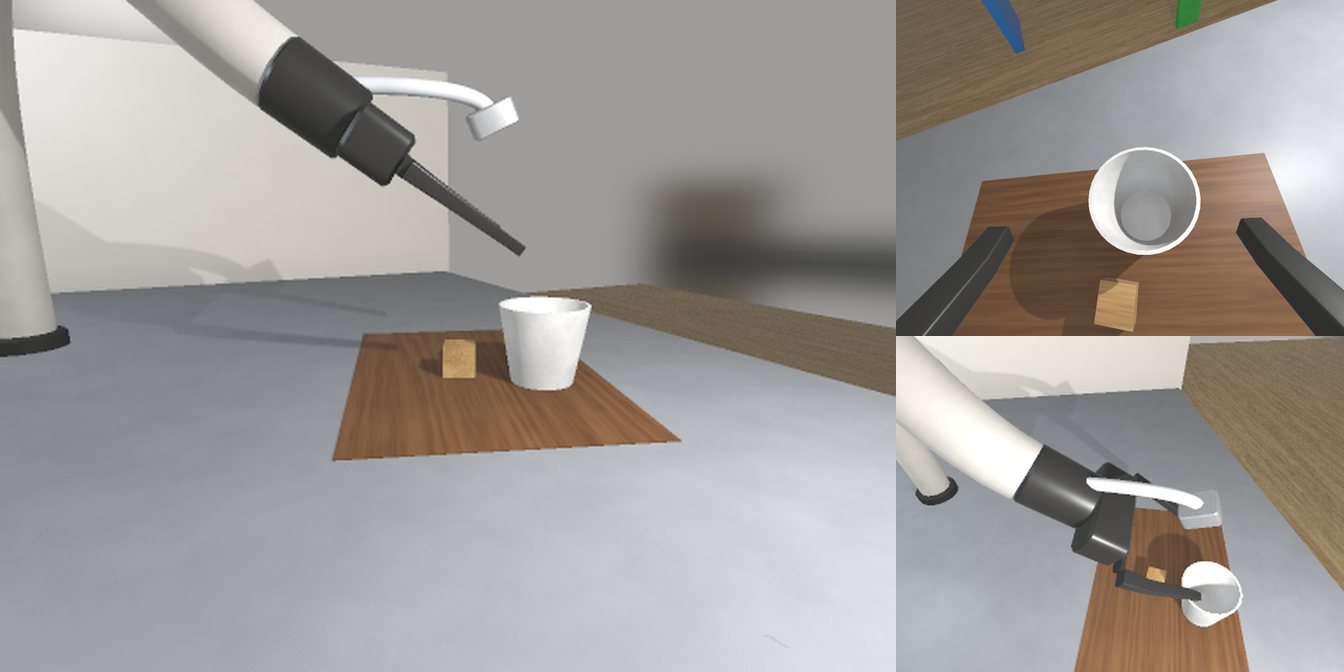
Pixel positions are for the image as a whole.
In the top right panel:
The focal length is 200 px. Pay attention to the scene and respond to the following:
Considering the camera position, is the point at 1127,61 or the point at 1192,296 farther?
the point at 1127,61

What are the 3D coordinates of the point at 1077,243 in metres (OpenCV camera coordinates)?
(-0.050, 0.088, 0.235)

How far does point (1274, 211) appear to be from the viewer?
21.8 cm

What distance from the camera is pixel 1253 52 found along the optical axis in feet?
1.053

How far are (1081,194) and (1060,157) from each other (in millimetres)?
69

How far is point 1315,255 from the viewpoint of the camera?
19.7 centimetres

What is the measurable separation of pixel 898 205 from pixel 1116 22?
1935mm

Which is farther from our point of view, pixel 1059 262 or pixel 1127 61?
pixel 1127 61

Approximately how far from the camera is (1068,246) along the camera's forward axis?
235 millimetres

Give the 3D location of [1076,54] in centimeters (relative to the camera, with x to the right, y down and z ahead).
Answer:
(-34.9, -90.8, 159.8)

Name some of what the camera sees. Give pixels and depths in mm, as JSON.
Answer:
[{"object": "cup", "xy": [1145, 201], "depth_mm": 240}, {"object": "cube", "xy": [1117, 304], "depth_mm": 175}]

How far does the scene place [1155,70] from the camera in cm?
33.6

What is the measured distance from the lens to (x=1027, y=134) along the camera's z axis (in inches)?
12.55

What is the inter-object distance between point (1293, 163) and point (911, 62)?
296.4 centimetres

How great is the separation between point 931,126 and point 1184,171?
1.987 meters

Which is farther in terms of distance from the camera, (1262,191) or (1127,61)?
(1127,61)

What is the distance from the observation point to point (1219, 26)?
360 mm

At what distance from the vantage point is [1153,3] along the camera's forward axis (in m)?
1.738
